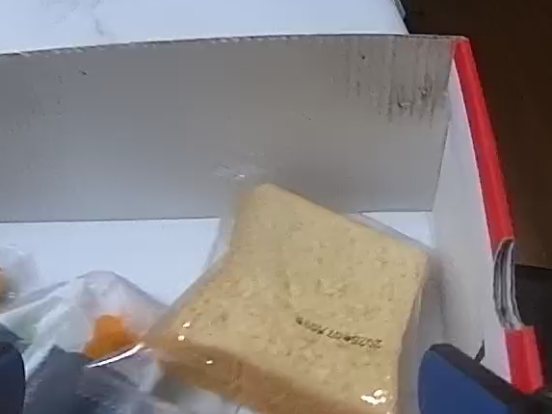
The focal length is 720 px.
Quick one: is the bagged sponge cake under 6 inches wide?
yep
